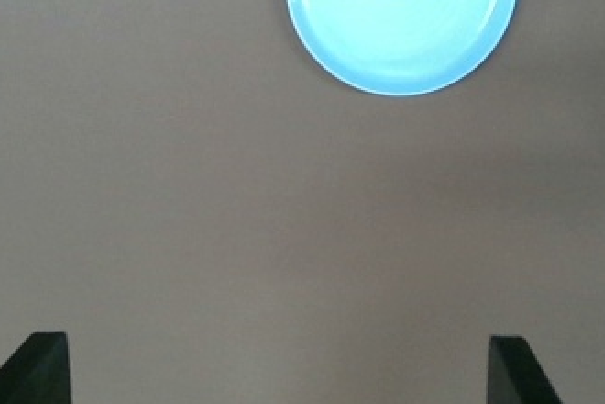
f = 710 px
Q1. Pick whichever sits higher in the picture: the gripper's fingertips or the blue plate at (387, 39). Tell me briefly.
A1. The blue plate at (387, 39) is higher in the picture.

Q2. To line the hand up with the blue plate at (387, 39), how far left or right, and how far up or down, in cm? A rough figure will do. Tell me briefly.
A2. The move is 6 centimetres right and 8 centimetres up.

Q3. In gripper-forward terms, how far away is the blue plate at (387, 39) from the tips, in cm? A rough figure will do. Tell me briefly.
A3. 44 centimetres or so.

